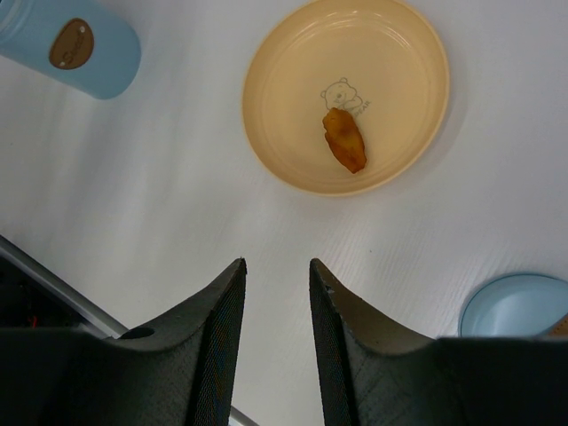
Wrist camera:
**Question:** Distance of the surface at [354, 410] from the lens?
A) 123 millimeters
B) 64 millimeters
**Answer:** B) 64 millimeters

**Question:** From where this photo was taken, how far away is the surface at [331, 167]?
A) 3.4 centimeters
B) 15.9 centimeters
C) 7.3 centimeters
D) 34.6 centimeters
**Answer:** D) 34.6 centimeters

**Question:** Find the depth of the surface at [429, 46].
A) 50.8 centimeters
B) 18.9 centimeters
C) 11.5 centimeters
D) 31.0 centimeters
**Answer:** D) 31.0 centimeters

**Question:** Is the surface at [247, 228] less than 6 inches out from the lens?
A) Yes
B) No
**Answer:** B) No

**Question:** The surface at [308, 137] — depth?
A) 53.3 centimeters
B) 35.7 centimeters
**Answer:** B) 35.7 centimeters

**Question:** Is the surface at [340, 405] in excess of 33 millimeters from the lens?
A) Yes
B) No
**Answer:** A) Yes

